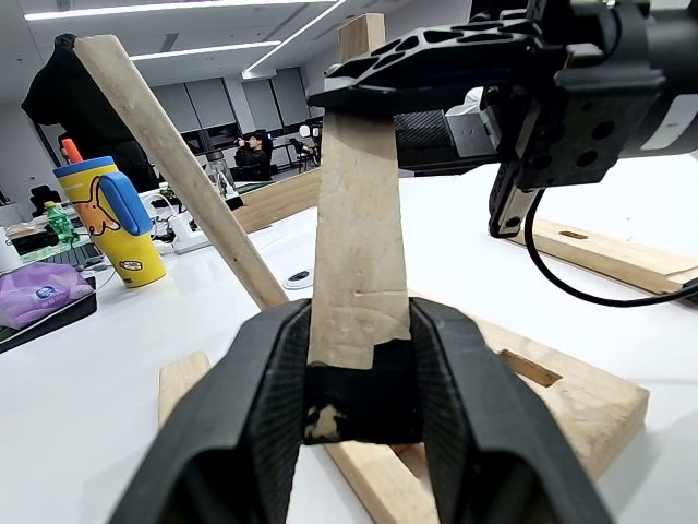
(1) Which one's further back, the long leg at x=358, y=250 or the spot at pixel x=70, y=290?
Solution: The spot at pixel x=70, y=290 is more distant.
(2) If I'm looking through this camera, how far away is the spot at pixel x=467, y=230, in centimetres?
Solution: The depth is 45.1 cm.
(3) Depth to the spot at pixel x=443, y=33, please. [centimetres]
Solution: Roughly 12.3 cm.
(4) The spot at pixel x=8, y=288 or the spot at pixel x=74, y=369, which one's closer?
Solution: Going with the spot at pixel x=74, y=369.
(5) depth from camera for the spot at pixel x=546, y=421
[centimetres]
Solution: It's about 5.4 cm away.
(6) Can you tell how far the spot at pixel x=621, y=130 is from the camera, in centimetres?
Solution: Its depth is about 11.1 cm.
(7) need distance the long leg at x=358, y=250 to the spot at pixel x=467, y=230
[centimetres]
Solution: About 38.4 cm.
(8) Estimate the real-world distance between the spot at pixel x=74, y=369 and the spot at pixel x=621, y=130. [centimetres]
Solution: Just about 49.1 cm.
